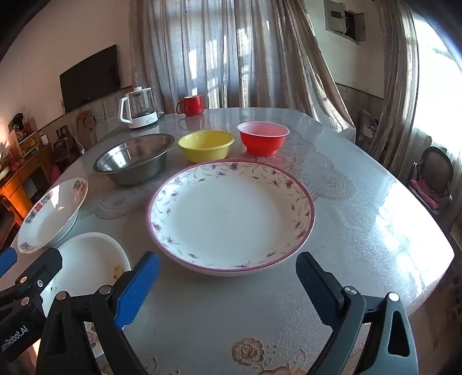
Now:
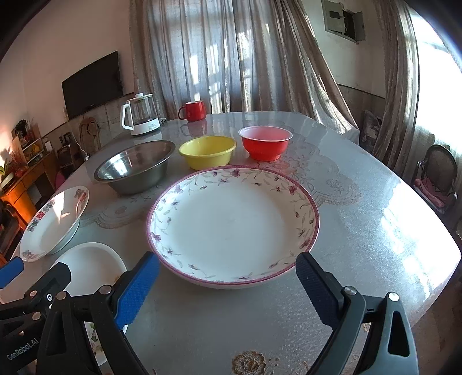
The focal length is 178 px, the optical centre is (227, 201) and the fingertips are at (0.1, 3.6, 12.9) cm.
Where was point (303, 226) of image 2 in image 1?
[299, 218]
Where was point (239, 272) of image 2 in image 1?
[237, 260]
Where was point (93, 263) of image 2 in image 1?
[91, 253]
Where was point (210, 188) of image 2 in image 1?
[209, 180]
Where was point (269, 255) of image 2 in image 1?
[266, 244]
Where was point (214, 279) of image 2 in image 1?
[214, 266]
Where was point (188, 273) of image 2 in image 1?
[189, 261]
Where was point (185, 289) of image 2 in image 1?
[185, 276]
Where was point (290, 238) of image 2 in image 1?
[286, 229]
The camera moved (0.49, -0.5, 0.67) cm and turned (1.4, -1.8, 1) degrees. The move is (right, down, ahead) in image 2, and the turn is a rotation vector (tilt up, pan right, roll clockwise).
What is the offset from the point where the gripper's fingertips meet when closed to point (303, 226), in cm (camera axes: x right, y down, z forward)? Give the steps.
Match in image 1: (299, 218)
Lens distortion: small
Corrected for the turn = (299, 218) rotated by (-1.4, 1.8, -1) degrees = (306, 221)
Disparity in y = 221 - 226 = -5 px, too small to triangulate
Depth by eye ≈ 19.2 cm
Right of the camera ≈ 8.9 cm
Down from the camera ≈ 2.9 cm
From the fingertips = (right, down, depth) - fingertips = (8.9, 2.9, 19.2) - (0.1, 3.6, 12.9) = (8.8, -0.7, 6.3) cm
Between the fingers? no
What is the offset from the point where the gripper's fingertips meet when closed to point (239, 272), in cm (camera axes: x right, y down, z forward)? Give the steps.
Match in image 1: (237, 260)
Lens distortion: small
Corrected for the turn = (237, 260) rotated by (-1.4, 1.8, -1) degrees = (244, 265)
Disparity in y = 265 - 272 = -7 px, too small to triangulate
Depth by eye ≈ 16.0 cm
Right of the camera ≈ 1.2 cm
Down from the camera ≈ 6.8 cm
From the fingertips = (right, down, depth) - fingertips = (1.2, 6.8, 16.0) - (0.1, 3.6, 12.9) = (1.1, 3.2, 3.1) cm
Between the fingers? no
